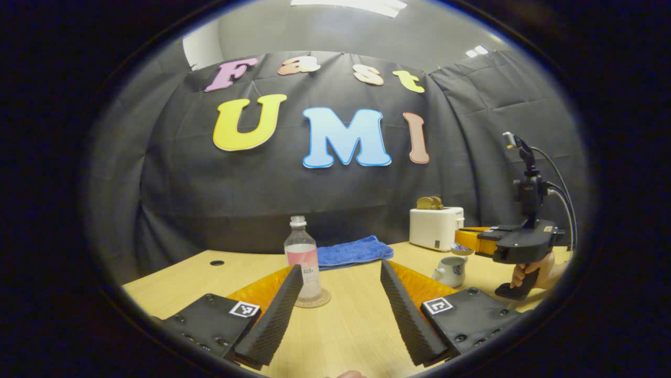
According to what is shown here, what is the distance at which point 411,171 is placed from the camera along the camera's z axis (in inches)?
28.52

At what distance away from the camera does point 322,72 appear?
718 mm

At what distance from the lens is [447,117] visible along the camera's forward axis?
77.9 centimetres

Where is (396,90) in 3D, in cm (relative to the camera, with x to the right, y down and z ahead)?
(36.2, -68.7, 78.4)

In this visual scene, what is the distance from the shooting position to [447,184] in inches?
29.49

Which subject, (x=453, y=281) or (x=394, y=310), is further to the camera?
(x=453, y=281)

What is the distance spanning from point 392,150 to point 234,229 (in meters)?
0.785

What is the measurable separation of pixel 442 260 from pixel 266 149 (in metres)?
0.714

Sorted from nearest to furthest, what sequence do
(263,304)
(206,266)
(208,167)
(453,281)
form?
1. (263,304)
2. (453,281)
3. (206,266)
4. (208,167)

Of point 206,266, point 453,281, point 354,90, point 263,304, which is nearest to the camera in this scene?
point 263,304

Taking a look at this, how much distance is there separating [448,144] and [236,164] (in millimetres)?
1087

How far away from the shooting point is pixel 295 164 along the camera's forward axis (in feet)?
2.075

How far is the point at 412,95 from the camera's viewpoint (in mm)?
809

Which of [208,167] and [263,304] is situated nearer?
[263,304]

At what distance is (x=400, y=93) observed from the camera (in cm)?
78.7

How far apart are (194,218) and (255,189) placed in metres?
0.346

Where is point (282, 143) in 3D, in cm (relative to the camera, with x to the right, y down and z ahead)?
(-21.8, -22.5, 63.3)

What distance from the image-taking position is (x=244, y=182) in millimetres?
591

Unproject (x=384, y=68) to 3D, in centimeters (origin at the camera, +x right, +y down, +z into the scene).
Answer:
(32.9, -94.9, 80.6)

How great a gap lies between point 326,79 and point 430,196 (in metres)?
0.882

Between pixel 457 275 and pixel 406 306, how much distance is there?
29.3 cm

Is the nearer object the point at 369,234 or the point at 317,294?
the point at 317,294

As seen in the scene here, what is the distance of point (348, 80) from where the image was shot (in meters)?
0.732
